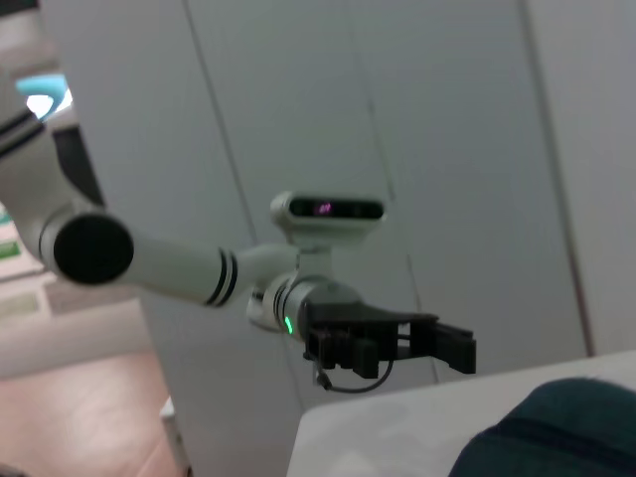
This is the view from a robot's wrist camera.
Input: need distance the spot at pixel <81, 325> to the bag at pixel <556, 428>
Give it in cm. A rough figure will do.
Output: 407 cm.
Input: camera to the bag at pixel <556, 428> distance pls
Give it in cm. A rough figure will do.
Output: 32 cm.
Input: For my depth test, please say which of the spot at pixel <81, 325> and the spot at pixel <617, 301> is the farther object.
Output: The spot at pixel <81, 325>.
